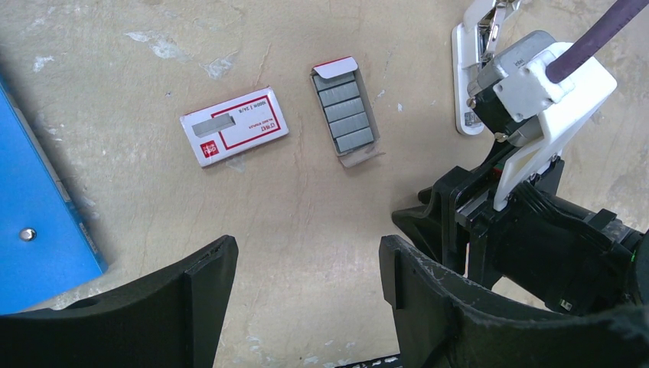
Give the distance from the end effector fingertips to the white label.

Roughly 12.4 cm.

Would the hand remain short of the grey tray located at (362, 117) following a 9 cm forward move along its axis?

Yes.

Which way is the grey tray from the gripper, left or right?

Right.

